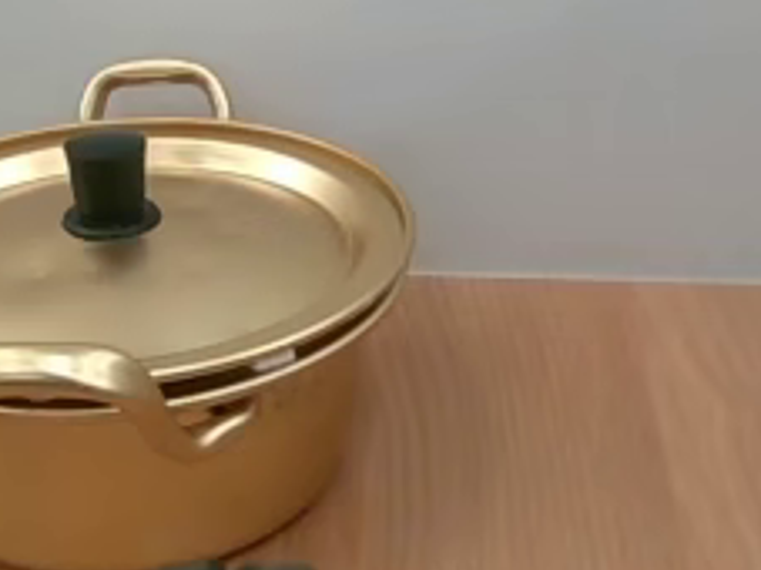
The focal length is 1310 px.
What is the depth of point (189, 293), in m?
0.336
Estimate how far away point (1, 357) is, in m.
0.290
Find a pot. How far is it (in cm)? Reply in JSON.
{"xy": [102, 323], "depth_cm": 32.3}
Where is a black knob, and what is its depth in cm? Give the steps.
Position in the image: (108, 209)
Edge pixels: (112, 132), (112, 239)
Span in the image = 239 - 132 = 107 px
Actual span ≈ 3.0 cm
Depth = focal length × actual span / span in the image = 1310 × 3.0 / 107 = 36.7 cm
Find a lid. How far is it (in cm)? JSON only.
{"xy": [192, 243], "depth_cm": 36.5}
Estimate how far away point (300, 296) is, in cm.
33.7
